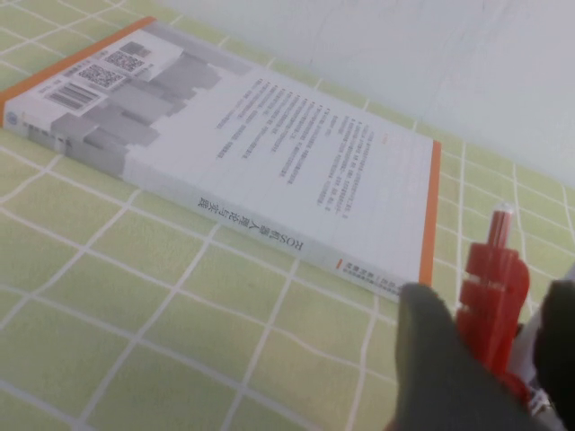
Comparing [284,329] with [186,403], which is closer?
[186,403]

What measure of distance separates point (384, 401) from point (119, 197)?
171mm

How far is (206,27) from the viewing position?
1.678ft

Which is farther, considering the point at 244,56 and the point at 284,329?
the point at 244,56

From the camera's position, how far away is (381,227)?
0.323m

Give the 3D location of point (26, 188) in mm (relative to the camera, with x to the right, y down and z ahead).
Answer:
(-130, -17, 279)

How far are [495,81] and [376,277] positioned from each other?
0.904 ft

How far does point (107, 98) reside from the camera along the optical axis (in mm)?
335

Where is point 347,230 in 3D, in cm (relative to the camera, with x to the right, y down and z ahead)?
(3.8, 0.5, 31.0)

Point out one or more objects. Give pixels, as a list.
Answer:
- red pen [492, 270]

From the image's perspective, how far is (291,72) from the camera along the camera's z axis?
49.4 centimetres

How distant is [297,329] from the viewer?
0.259 meters

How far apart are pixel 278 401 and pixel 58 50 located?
1.001ft

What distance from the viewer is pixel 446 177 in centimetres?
43.5

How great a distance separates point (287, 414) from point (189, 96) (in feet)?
0.750

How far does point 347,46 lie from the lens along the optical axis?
19.55 inches

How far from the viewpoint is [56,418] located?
0.635 ft

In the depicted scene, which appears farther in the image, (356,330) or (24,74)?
(24,74)
